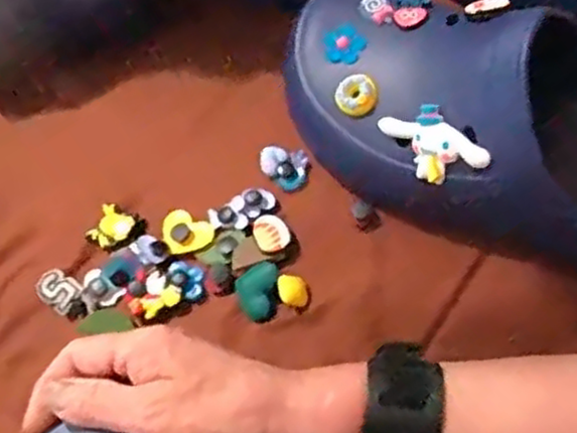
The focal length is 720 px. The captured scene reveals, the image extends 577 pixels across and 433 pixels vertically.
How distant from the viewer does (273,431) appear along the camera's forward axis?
1.061ft

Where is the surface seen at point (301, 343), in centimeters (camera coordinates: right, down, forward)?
(0.8, 7.0, 40.0)

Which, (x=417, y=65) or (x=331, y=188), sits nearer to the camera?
(x=417, y=65)

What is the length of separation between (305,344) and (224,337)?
4.8 centimetres

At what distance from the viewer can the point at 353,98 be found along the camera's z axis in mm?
402

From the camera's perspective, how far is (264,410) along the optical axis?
12.82 inches

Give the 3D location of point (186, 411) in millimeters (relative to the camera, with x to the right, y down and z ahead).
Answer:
(-43, 86, 331)

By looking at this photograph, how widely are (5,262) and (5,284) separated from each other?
0.015 m

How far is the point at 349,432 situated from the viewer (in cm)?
32.9

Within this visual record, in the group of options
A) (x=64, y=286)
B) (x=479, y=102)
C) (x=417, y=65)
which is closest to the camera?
(x=479, y=102)

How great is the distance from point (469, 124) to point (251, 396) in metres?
0.174

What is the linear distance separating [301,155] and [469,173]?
0.119 metres

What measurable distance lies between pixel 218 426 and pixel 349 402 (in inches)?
2.35

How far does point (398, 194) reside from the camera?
0.407m

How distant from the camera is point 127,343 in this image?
1.161ft

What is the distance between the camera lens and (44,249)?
46.3 centimetres

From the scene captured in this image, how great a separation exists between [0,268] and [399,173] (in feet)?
0.808

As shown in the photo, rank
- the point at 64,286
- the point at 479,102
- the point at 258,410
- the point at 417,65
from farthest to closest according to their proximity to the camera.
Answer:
the point at 64,286, the point at 417,65, the point at 479,102, the point at 258,410

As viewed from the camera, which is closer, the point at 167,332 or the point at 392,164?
the point at 167,332

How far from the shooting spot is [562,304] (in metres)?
0.388

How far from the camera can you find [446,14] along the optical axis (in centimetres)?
40.0

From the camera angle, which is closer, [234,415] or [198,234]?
[234,415]

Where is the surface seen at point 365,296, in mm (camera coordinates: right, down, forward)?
(45, 46, 411)
